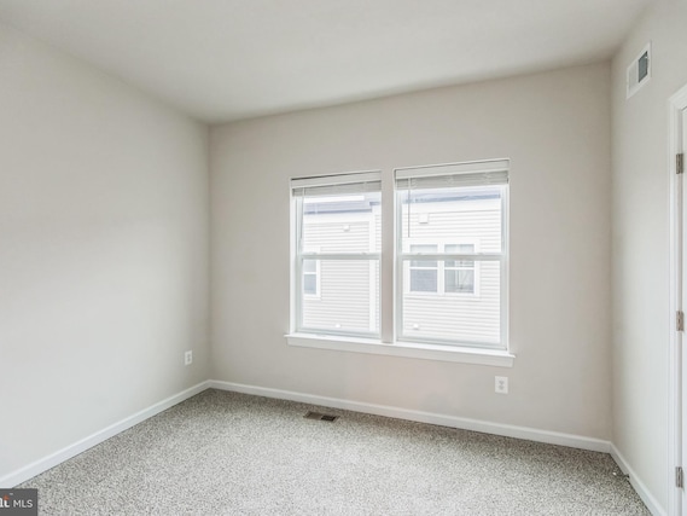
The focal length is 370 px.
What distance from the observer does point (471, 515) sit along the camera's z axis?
6.22ft

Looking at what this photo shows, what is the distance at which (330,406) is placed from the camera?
323cm

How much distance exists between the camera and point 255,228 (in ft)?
11.5

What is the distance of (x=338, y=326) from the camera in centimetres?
334

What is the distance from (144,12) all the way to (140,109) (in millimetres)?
1109

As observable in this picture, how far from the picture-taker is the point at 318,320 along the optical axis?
3408mm

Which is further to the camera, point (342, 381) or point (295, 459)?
point (342, 381)

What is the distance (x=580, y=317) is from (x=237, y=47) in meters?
2.89

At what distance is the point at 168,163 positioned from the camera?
3211 millimetres

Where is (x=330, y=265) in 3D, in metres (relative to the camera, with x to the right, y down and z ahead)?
(-0.13, 0.07, 3.37)

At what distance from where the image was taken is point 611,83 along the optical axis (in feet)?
8.03

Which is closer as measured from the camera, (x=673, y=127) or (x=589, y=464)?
(x=673, y=127)

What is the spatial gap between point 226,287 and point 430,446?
231cm

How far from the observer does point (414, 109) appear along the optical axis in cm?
295

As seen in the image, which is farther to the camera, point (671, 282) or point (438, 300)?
point (438, 300)

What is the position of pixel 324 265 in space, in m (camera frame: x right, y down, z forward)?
(-0.18, 0.07, 3.40)

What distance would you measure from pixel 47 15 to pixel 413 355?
3.20m

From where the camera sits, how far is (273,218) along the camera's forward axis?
3443 millimetres

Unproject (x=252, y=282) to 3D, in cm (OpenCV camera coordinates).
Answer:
(-88, 23, 353)

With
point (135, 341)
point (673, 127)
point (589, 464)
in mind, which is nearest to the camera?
point (673, 127)

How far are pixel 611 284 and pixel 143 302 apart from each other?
3.47m

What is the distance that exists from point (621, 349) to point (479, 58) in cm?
209

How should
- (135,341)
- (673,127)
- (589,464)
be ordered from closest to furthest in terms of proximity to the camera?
1. (673,127)
2. (589,464)
3. (135,341)
